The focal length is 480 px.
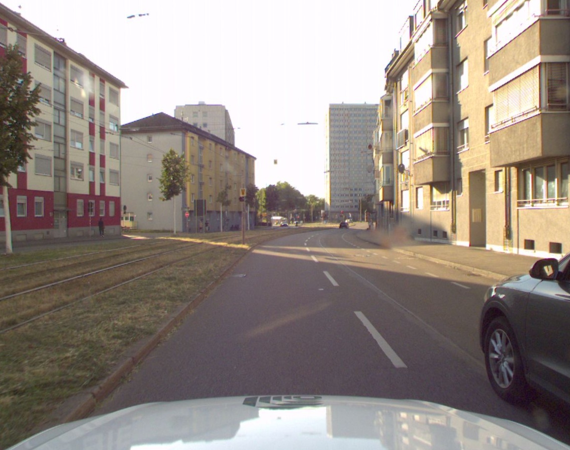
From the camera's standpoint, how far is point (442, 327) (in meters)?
6.56

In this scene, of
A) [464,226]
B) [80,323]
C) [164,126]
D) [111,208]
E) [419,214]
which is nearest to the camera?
[80,323]

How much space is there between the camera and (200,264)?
1428 centimetres

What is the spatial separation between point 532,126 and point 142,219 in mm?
62368

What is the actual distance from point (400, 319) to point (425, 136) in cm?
2066

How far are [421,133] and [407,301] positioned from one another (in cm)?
1959

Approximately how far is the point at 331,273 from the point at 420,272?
2.48 metres

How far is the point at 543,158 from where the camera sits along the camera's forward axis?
15674 mm

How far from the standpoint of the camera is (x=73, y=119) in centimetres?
4145

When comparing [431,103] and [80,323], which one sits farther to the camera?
[431,103]

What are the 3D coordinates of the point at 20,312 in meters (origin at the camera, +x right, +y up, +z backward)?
(-4.29, -1.39, -7.78)

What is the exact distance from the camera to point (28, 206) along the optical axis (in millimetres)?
35192

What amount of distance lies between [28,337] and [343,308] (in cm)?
462

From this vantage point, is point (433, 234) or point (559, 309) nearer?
point (559, 309)

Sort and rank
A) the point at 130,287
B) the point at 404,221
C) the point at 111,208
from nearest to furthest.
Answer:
1. the point at 130,287
2. the point at 404,221
3. the point at 111,208

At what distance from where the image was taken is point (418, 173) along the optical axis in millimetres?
27135

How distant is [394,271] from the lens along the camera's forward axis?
13322mm

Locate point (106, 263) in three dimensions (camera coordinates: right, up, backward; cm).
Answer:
(-580, -123, -1559)

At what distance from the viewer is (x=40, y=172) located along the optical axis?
36.6 metres

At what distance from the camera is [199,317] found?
24.2 feet

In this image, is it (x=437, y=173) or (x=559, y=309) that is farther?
(x=437, y=173)

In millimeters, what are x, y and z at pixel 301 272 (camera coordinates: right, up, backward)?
(442, -1276, -13412)

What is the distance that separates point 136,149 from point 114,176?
21722 mm
